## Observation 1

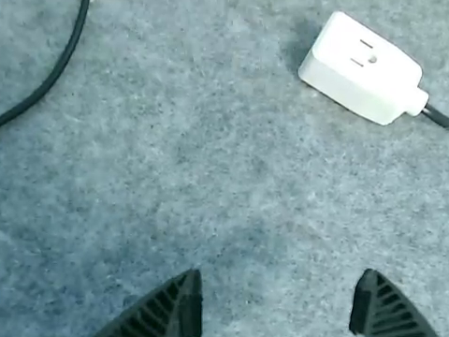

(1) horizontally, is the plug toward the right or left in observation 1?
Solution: right
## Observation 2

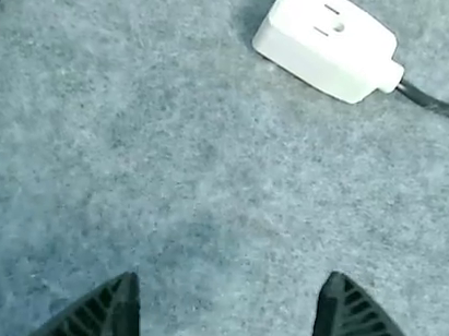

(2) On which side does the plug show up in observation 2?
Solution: right
